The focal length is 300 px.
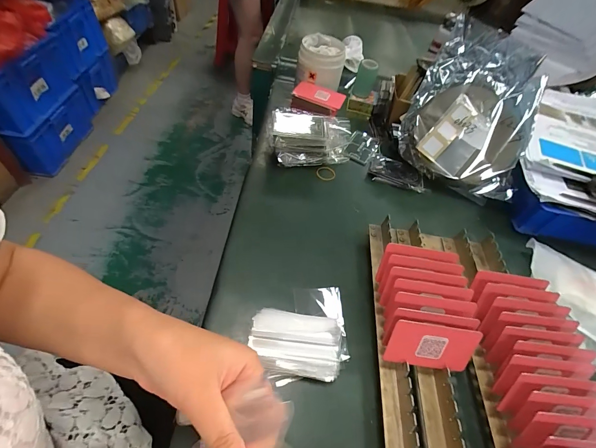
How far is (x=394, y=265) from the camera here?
1.087ft

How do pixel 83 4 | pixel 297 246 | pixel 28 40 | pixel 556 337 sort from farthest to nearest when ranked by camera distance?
pixel 83 4 > pixel 28 40 > pixel 297 246 > pixel 556 337

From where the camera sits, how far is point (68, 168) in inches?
56.92

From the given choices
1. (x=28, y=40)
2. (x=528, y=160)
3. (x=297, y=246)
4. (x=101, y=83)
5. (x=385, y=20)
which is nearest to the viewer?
(x=297, y=246)

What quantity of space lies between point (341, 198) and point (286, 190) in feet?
0.297

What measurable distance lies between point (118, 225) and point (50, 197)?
0.350m

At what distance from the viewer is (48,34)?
1305 millimetres

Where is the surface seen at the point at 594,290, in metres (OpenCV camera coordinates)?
(0.402, 0.089, 0.407)

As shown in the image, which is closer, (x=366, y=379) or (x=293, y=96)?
(x=366, y=379)

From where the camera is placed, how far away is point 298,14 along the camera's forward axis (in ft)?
3.042

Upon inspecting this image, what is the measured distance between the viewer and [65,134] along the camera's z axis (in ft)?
4.584

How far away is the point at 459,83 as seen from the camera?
0.519 meters

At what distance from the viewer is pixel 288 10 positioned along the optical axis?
939 mm

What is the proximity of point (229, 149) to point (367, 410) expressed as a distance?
158.3cm

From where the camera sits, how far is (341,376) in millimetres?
327

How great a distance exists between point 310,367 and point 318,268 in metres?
0.129

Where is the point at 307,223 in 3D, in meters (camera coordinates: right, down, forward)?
(0.014, -0.001, 0.454)

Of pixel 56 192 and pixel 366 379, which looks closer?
pixel 366 379

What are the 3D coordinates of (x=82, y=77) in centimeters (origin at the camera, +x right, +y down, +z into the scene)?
(-109.6, -74.7, 153.0)

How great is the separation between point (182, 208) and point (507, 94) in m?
1.232

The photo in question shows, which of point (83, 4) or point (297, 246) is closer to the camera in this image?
point (297, 246)

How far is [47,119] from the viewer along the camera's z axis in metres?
1.314

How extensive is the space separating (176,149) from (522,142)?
1.522m
